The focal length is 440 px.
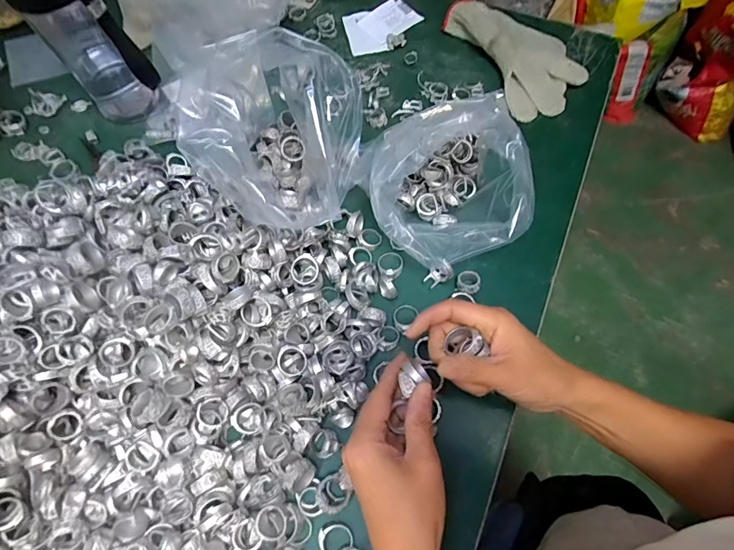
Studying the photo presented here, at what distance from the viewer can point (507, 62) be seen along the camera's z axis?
51.1 centimetres

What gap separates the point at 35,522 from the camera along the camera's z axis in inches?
13.22

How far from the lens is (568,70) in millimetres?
511

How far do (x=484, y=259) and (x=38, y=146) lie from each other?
50.6cm

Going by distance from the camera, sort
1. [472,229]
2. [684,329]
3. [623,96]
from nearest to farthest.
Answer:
[472,229]
[684,329]
[623,96]

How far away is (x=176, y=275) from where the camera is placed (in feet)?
1.253

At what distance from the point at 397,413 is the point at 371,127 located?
335 mm

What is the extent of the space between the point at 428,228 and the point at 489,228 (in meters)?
0.060

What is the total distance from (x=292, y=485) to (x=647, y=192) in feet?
4.982

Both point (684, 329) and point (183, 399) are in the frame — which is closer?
point (183, 399)

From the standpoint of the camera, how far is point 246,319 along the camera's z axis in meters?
0.387

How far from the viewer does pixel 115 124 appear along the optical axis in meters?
0.531

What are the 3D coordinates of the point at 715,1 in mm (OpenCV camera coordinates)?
(993, -779, 1169)

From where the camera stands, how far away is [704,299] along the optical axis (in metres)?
1.104

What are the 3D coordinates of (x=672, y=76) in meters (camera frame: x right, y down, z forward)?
(0.986, -0.639, 1.332)

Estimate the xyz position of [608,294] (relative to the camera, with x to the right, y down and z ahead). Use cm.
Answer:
(64.1, 5.1, 110.9)

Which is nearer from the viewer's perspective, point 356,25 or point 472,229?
point 472,229

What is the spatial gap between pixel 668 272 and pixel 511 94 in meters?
1.044

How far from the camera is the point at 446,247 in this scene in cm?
41.6

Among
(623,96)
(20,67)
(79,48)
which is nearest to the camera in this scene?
(79,48)

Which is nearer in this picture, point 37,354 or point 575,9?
point 37,354

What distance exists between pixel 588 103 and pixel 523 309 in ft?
0.880

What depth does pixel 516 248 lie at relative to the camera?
0.425m
